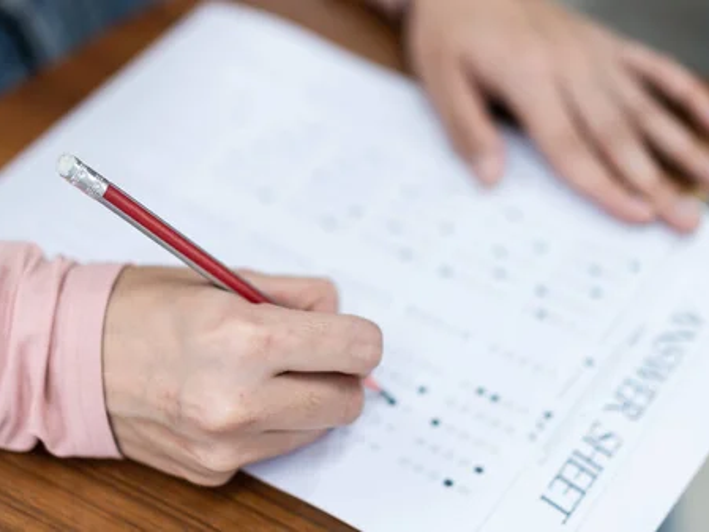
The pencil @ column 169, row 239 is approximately 0.007 m in width.
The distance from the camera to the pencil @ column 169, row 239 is 0.562 m.
